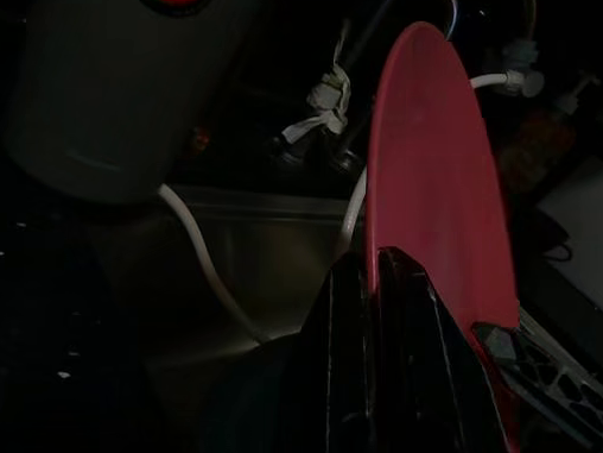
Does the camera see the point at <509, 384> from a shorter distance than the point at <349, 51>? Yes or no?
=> Yes
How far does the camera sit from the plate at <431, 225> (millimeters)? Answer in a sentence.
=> The distance between the lens and the plate at <431, 225> is 202 mm.
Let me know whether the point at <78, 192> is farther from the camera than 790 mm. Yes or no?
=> No
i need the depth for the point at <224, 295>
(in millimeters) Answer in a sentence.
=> The estimated depth of the point at <224, 295> from the camera is 404 mm.
